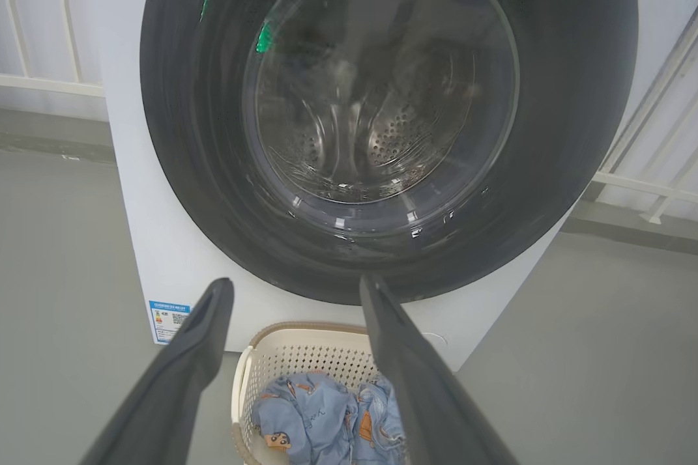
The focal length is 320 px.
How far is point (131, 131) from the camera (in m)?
0.364
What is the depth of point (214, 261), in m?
0.458
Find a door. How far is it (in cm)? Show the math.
Location: (195, 131)
Edges: (156, 152), (605, 152)
Size in the image = 605 - 156 = 449 px
Real size ≈ 45.8 cm
Depth = focal length · real size / size in the image = 320 · 45.8 / 449 = 32.6 cm
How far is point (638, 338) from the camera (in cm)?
76.9
